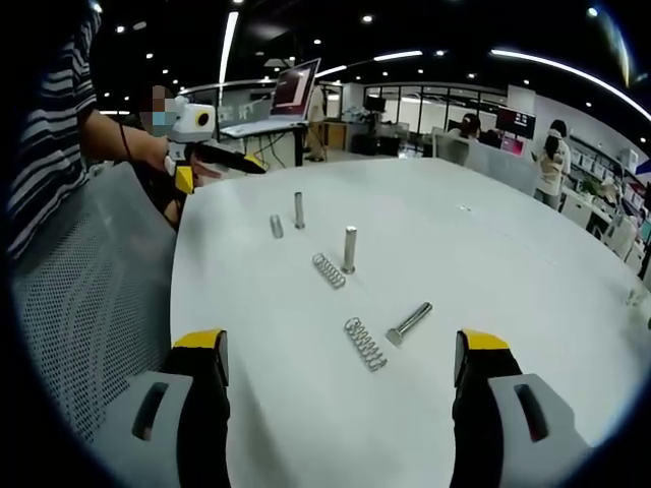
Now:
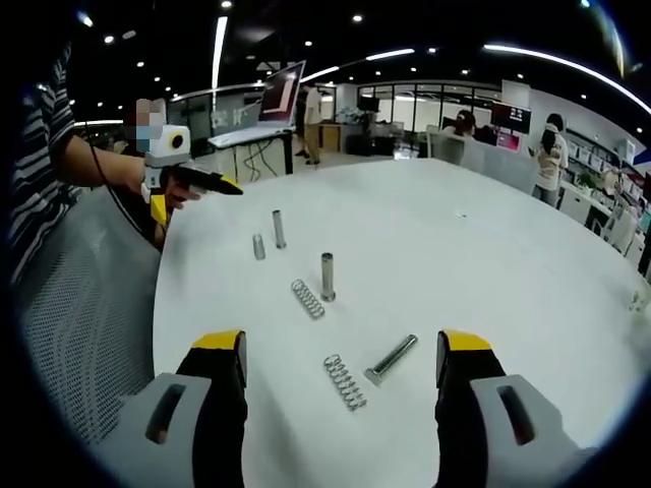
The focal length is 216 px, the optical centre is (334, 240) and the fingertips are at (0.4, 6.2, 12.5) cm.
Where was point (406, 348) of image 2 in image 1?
[423, 313]
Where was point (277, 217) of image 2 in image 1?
[298, 198]
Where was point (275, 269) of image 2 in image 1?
[294, 247]
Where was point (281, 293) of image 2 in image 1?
[301, 267]
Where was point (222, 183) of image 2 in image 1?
[245, 162]
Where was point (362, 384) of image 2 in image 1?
[382, 345]
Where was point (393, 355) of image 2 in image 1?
[412, 317]
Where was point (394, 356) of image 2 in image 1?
[413, 318]
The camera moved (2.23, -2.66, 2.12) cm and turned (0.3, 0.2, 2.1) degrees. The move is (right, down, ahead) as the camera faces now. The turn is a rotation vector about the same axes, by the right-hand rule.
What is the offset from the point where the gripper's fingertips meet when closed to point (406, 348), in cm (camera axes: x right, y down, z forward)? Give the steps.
Match in image 1: (423, 313)
Lens distortion: too large to triangulate
Depth ≈ 16.9 cm
Right of the camera ≈ 6.5 cm
Down from the camera ≈ 9.7 cm
From the fingertips = (right, down, depth) − fingertips = (6.5, 9.7, 16.9) − (0.4, 6.2, 12.5) = (6.1, 3.5, 4.4) cm
Would closing now pinch that exact spot? no
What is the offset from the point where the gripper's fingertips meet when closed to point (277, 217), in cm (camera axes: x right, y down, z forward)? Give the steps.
Match in image 1: (298, 198)
Lens distortion: small
With the camera's turn undone = (298, 198) rotated by (-0.3, -0.2, -2.1) degrees = (296, 201)
Disparity in x = 296 − 277 = 19 px
Pixels from centre = 296 − 334 = -38 px
Depth = (focal length × move right − pixels from centre × move ahead) / disparity = (216 × 2.23 − (-38) × 2.12) / 19 = (481.68 − (-80.56)) / 19 = 562.24 / 19 = 29.6 cm
Right of the camera ≈ -8.1 cm
Down from the camera ≈ -3.3 cm
From the fingertips = (right, down, depth) − fingertips = (-8.1, -3.3, 29.6) − (0.4, 6.2, 12.5) = (-8.5, -9.5, 17.1) cm
Would closing now pinch that exact spot? no
